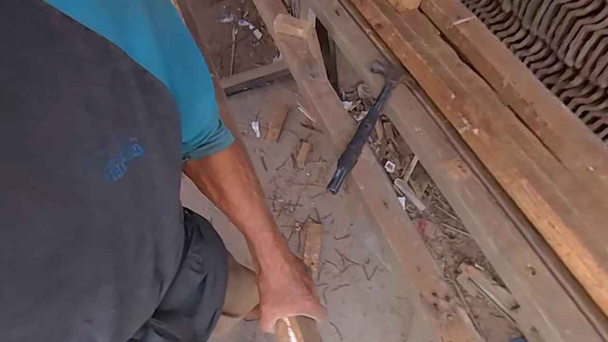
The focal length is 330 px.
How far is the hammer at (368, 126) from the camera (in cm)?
64.3
